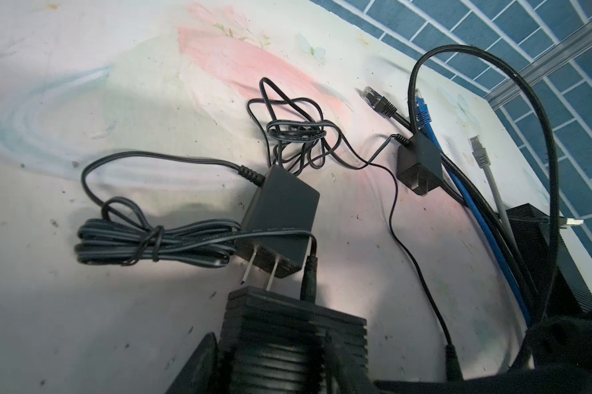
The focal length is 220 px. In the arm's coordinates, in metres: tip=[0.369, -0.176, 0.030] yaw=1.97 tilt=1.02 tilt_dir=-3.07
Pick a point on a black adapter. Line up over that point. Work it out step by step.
Black adapter: at (283, 205)
Going straight down, the gripper lands at: (267, 342)
Gap right in the picture ≈ 0.009 m
Gap up in the picture ≈ 0.062 m
Picture right, in the arm's axes = (cos(yaw), sin(yaw)) = (cos(1.97), sin(1.97)) = (-0.389, 0.921)
Picture up, in the arm's axes = (-sin(yaw), cos(yaw)) = (-0.921, -0.389)
Move = gap right * picture right + gap up * picture up = 0.009 * (-0.389, 0.921) + 0.062 * (-0.921, -0.389) = (-0.061, -0.016) m
New position = tip + move = (0.369, -0.176) + (-0.061, -0.016) = (0.308, -0.192) m
Length of the move = sqrt((-0.061)^2 + (-0.016)^2) = 0.063 m
Lined up before the move (within 0.02 m)? 0.063 >= 0.02, so no
